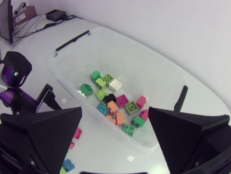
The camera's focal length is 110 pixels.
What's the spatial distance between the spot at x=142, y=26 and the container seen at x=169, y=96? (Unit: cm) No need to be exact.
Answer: 40 cm
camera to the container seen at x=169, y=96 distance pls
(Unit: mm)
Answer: 253 mm
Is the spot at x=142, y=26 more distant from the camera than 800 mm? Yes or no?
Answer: no
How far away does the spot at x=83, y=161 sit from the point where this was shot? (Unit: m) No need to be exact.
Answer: 0.25 m
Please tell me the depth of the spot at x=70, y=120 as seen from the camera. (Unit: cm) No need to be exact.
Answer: 8 cm
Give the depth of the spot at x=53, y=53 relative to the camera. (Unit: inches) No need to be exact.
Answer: 9 in
